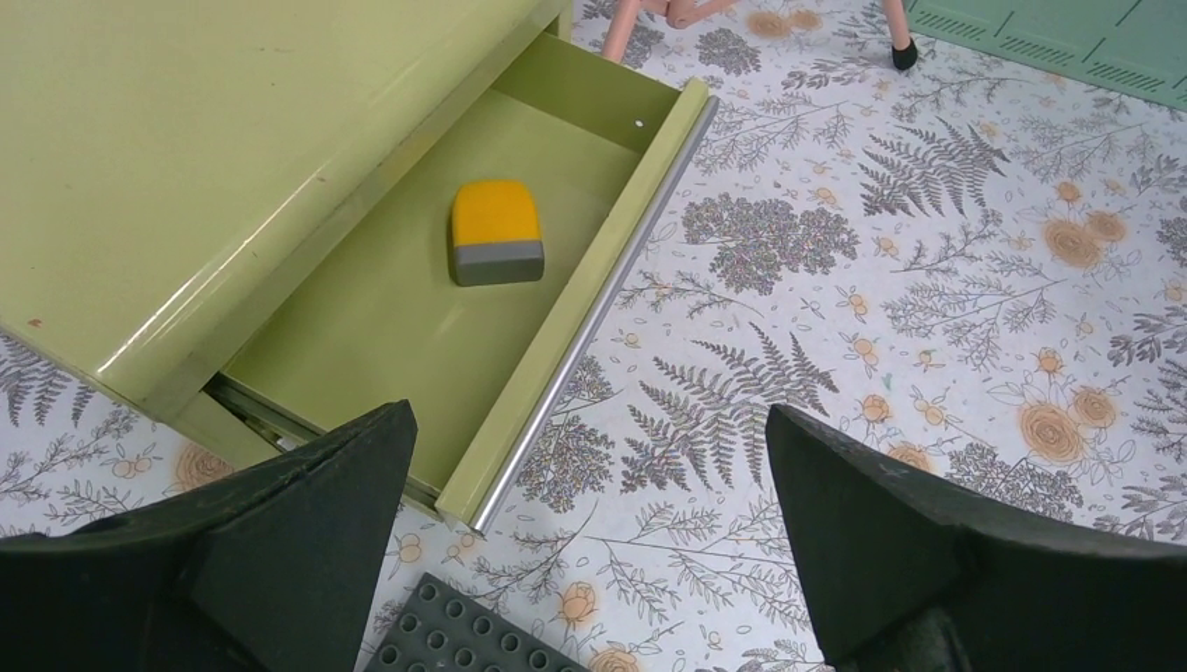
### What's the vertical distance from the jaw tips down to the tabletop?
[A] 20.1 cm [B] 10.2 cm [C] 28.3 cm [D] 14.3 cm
A

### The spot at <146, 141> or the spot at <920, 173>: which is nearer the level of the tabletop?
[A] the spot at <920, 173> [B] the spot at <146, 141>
A

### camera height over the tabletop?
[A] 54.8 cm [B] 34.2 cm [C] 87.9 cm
B

